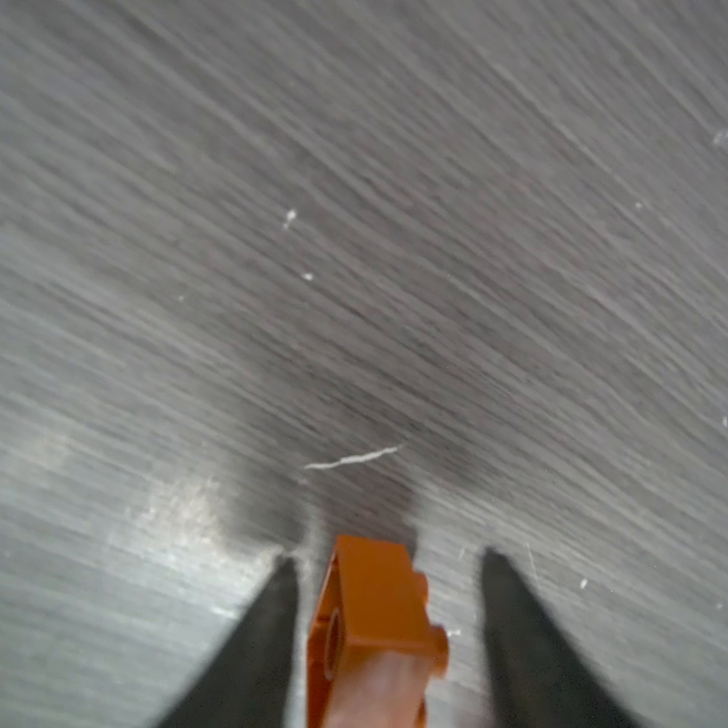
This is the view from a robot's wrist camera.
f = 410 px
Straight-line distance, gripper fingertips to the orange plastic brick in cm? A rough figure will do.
Approx. 2 centimetres.
